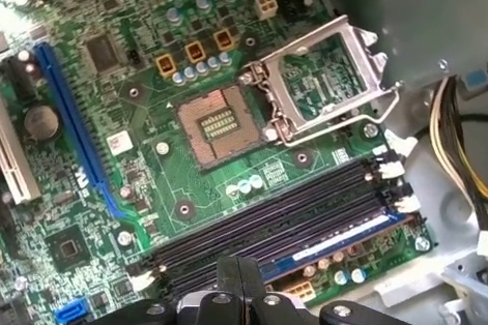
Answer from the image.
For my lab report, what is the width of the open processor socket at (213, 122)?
39 mm
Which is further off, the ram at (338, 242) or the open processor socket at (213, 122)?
the open processor socket
